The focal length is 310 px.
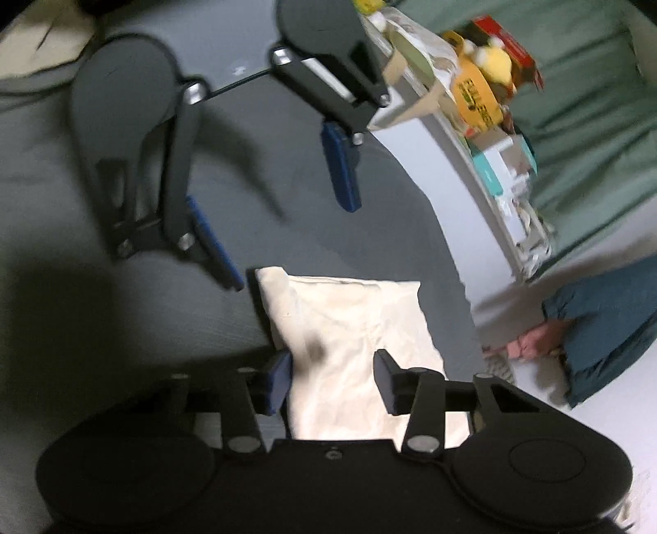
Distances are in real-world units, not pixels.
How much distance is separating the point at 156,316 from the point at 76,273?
48 millimetres

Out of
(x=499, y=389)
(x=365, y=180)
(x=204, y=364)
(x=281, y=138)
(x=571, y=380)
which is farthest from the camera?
(x=571, y=380)

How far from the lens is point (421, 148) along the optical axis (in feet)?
2.02

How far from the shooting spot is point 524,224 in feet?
3.12

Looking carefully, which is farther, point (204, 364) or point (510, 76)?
point (510, 76)

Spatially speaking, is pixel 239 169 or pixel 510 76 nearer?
pixel 239 169

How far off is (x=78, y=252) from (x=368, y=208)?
13.56 inches

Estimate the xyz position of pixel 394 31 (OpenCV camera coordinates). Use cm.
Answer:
(12.4, -50.2, 43.5)

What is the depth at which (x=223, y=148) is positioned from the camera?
222 mm

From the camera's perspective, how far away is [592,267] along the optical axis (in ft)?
3.52

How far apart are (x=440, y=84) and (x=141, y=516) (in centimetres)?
71.3

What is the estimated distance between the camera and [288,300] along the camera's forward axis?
18.7cm

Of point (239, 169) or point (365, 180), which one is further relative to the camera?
point (365, 180)

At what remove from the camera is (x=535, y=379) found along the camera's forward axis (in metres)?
1.23

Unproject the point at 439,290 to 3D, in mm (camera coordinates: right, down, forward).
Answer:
(176, 7, 480)

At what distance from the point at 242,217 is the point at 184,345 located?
0.354ft

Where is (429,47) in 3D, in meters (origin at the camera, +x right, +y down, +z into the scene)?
(0.239, -0.583, 0.548)

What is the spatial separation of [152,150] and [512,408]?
233 mm

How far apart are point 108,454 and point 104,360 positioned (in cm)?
8.0

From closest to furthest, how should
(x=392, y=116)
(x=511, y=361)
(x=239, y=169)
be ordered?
(x=239, y=169) < (x=392, y=116) < (x=511, y=361)

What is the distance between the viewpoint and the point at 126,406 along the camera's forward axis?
0.06 m

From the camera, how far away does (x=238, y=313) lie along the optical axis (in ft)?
0.58

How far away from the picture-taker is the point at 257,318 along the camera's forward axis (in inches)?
7.32
